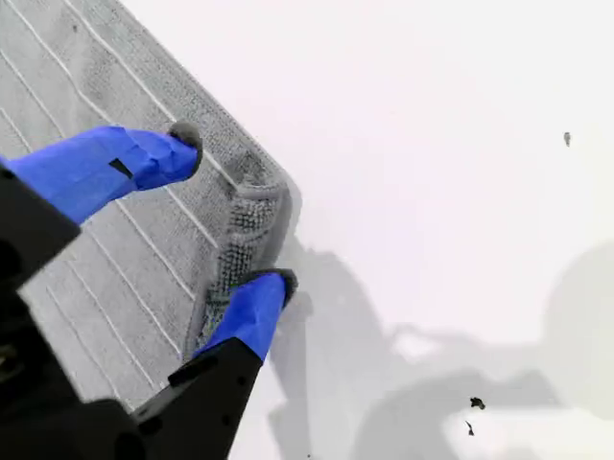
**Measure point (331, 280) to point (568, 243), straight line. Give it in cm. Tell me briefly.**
About 6.7 cm.

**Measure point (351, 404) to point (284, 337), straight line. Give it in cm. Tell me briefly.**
About 3.1 cm.

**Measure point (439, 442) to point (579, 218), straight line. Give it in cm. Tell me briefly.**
About 7.3 cm.

